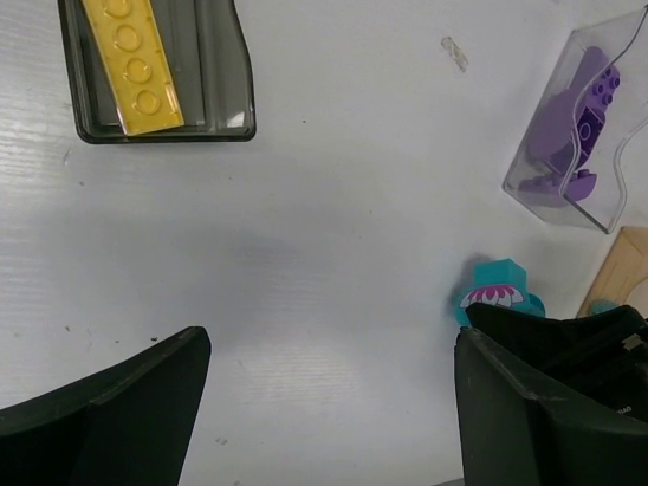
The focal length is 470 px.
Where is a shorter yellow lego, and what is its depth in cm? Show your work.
Location: (124, 26)
Edge pixels: (106, 70), (163, 52)
Size in the image = sqrt((163 - 106)**2 + (70 - 52)**2) = 60 px
True size ~ 3.0 cm
Depth = focal length * true size / size in the image = 470 * 3.0 / 60 = 23.5 cm
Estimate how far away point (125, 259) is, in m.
0.276
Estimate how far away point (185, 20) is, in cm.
25.9
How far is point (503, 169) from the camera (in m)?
0.400
